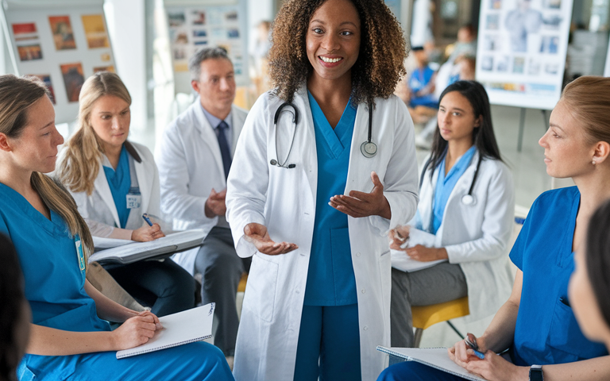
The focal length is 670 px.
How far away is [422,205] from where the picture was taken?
9.87 feet

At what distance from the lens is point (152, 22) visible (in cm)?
910

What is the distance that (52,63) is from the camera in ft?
14.7

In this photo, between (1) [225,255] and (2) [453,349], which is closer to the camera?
(2) [453,349]

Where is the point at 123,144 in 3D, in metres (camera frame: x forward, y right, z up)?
(3.05, -0.83, 0.21)

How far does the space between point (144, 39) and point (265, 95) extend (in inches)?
274

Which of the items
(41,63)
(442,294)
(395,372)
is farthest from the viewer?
(41,63)

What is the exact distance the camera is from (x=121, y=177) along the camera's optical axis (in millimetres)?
2954

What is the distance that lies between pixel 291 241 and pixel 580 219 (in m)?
0.79

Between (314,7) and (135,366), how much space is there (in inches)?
44.6

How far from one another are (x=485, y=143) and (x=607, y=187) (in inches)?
43.2

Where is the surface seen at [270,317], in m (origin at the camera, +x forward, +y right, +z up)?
(1.97, -0.10, -0.37)

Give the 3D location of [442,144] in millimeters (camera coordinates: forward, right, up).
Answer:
(3033, 610, 204)

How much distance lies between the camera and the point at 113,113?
2.84 metres

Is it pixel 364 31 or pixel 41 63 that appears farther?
pixel 41 63

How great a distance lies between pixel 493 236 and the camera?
8.91 feet

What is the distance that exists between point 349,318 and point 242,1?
15179 millimetres

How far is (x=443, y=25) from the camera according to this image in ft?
55.6

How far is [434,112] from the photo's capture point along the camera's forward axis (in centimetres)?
792

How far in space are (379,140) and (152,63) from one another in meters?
7.71

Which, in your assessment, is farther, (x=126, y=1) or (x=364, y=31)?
(x=126, y=1)

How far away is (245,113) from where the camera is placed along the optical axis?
368 cm

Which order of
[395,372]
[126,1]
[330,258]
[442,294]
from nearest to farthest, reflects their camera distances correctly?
[395,372] → [330,258] → [442,294] → [126,1]
